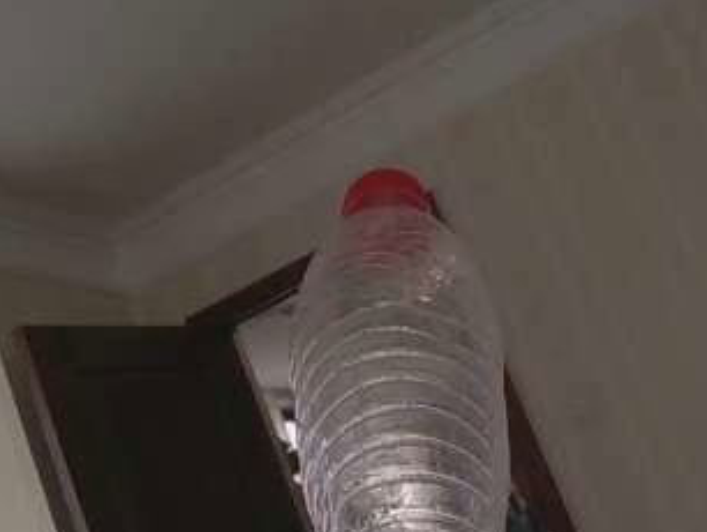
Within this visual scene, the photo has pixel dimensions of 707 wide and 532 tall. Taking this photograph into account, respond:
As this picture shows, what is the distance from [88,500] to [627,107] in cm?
167.2

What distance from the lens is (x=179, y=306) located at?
2886 millimetres

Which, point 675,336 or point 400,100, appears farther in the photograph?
point 400,100

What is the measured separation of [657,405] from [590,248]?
443 mm

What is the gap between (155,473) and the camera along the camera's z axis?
234.1 centimetres

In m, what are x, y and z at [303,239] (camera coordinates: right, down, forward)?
(-0.149, -0.074, 2.800)

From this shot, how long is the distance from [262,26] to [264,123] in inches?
17.95

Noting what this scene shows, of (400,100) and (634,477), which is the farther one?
(400,100)

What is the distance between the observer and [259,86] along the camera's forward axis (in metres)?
2.526

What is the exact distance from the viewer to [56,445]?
211.9 cm

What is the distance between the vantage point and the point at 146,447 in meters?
2.361

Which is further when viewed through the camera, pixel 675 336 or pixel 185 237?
pixel 185 237

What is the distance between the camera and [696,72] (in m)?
2.349

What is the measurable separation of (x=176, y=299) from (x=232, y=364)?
0.901ft

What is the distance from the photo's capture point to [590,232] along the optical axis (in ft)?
7.889

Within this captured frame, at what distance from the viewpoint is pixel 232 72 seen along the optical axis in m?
2.417

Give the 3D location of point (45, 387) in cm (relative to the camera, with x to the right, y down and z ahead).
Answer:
(-73.5, 29.2, 216.1)

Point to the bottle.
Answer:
(398, 436)
